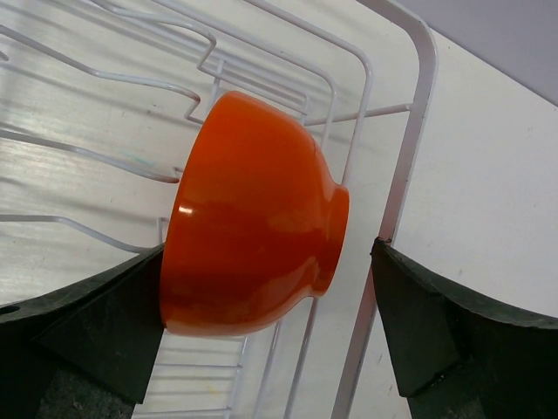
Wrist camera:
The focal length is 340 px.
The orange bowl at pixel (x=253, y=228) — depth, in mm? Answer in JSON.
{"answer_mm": 109}
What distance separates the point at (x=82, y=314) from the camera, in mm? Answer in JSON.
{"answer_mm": 81}
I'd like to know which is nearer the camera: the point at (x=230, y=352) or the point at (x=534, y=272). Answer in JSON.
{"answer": "point at (x=230, y=352)"}
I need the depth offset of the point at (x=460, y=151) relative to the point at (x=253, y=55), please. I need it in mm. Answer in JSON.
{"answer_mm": 90}
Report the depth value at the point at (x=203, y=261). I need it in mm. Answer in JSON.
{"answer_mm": 105}
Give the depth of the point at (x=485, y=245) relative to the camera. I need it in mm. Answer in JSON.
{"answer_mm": 349}
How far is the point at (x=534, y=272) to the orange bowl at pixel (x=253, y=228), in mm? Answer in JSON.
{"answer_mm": 411}
